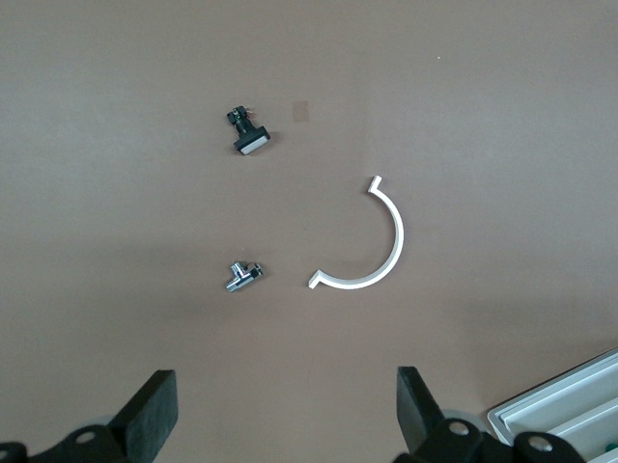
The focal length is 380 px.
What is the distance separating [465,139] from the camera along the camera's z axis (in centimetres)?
55.3

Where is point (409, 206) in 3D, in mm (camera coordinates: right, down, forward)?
(148, -44, 566)

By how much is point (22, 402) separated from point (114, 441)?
27.18 inches

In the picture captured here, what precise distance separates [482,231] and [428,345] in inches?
7.78

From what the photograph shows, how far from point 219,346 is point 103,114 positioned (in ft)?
1.30

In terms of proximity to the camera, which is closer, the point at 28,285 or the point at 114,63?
the point at 114,63

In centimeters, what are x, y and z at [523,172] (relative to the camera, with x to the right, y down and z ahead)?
(31.9, -9.6, 55.9)

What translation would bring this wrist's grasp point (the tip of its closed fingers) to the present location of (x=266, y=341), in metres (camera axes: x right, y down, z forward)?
(-0.063, 0.107, 0.430)

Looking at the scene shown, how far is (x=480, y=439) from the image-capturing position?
0.10 meters

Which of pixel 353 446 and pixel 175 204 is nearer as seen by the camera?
pixel 175 204

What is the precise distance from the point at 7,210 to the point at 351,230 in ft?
1.73

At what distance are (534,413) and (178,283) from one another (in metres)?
0.59

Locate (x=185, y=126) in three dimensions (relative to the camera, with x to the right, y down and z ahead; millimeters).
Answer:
(-187, -161, 552)

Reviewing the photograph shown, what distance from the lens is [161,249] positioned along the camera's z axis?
1.889 feet

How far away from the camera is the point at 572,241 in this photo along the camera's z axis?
1.875ft

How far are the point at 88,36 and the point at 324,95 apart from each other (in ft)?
1.16

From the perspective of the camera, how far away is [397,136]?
21.78 inches

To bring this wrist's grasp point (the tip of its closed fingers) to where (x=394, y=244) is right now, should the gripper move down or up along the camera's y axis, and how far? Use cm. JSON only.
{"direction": "up", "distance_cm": 4.9}

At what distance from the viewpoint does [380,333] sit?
592 millimetres

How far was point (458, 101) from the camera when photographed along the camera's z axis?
0.55 m

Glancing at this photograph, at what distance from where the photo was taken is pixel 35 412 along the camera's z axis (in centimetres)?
61.0

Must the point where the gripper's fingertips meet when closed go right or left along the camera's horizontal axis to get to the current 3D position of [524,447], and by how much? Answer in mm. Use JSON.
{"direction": "right", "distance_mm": 65}

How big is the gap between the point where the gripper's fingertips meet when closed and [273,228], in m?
0.42

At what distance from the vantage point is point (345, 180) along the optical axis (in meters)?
0.56
